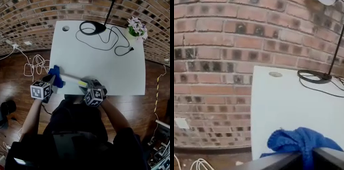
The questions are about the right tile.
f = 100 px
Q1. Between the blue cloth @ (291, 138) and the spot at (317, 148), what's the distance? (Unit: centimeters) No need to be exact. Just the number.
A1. 3

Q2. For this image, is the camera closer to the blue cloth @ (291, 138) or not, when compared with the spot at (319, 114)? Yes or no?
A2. yes

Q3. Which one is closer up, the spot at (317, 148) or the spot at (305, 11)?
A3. spot at (317, 148)

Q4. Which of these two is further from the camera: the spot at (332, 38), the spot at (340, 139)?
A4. spot at (332, 38)

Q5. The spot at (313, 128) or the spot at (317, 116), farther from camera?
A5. spot at (317, 116)

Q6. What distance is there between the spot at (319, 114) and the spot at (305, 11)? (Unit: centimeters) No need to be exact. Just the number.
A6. 46

